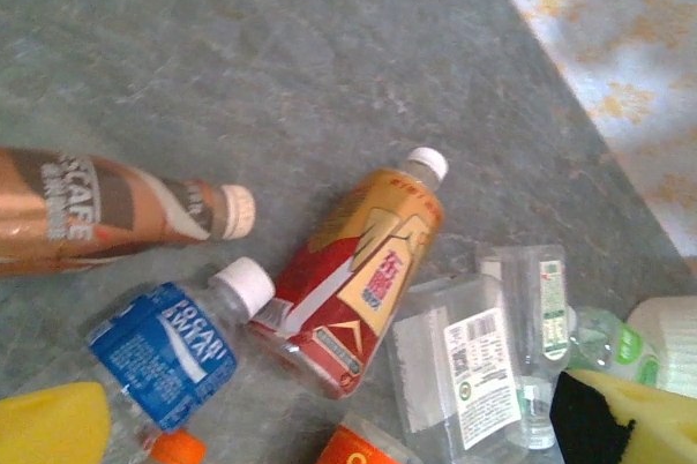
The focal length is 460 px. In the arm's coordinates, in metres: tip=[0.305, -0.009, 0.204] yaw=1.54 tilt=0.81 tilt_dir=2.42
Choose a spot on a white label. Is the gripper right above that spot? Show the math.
White label: at (482, 379)
Spot straight below the gripper: (168, 341)
Offset right in the image ≈ 0.219 m
Offset up in the image ≈ -0.041 m
Image right, in the arm's axes = (cos(yaw), sin(yaw)) = (cos(1.54), sin(1.54)) = (0.031, 1.000)
Image up, in the arm's axes = (-sin(yaw), cos(yaw)) = (-1.000, 0.031)
Move = offset right × image right + offset up × image up = 0.219 × (0.031, 1.000) + (-0.041) × (-1.000, 0.031) = (0.048, 0.218) m
Target = tip + move = (0.305, -0.009) + (0.048, 0.218) = (0.353, 0.209) m
Length of the move = √(0.048² + 0.218²) = 0.223 m
Lined up (within 0.02 m)? 0.223 ≥ 0.02, so no
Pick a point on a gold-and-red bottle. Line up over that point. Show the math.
Gold-and-red bottle: at (344, 283)
Spot straight below the gripper: (168, 341)
Offset right in the image ≈ 0.094 m
Offset up in the image ≈ 0.026 m
Image right, in the arm's axes = (cos(yaw), sin(yaw)) = (cos(1.54), sin(1.54)) = (0.031, 1.000)
Image up, in the arm's axes = (-sin(yaw), cos(yaw)) = (-1.000, 0.031)
Move = offset right × image right + offset up × image up = 0.094 × (0.031, 1.000) + 0.026 × (-1.000, 0.031) = (-0.023, 0.095) m
Target = tip + move = (0.305, -0.009) + (-0.023, 0.095) = (0.282, 0.086) m
Length of the move = √((-0.023)² + 0.095²) = 0.098 m
Already lined up (within 0.02 m)? 0.098 ≥ 0.02, so no
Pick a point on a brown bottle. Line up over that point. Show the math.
Brown bottle: at (39, 211)
Spot straight below the gripper: (168, 341)
Offset right in the image ≈ -0.053 m
Offset up in the image ≈ 0.054 m
Image right, in the arm's axes = (cos(yaw), sin(yaw)) = (cos(1.54), sin(1.54)) = (0.031, 1.000)
Image up, in the arm's axes = (-sin(yaw), cos(yaw)) = (-1.000, 0.031)
Move = offset right × image right + offset up × image up = -0.053 × (0.031, 1.000) + 0.054 × (-1.000, 0.031) = (-0.056, -0.051) m
Target = tip + move = (0.305, -0.009) + (-0.056, -0.051) = (0.249, -0.060) m
Length of the move = √((-0.056)² + (-0.051)²) = 0.076 m
Already lined up (within 0.02 m)? 0.076 ≥ 0.02, so no
